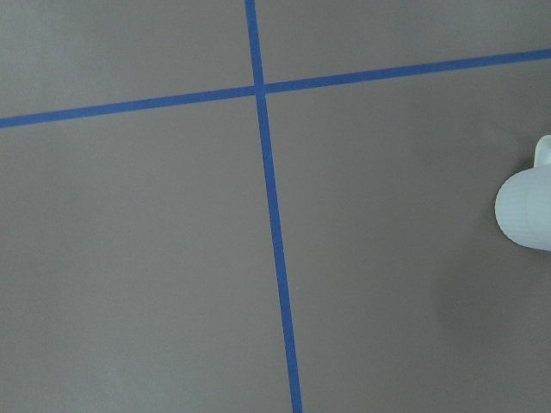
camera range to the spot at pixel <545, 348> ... 15.6 in.
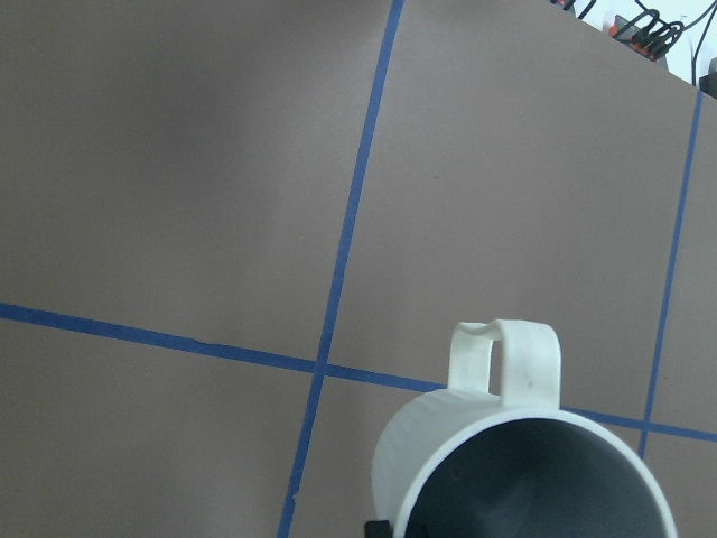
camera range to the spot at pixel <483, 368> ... 8.9 in.
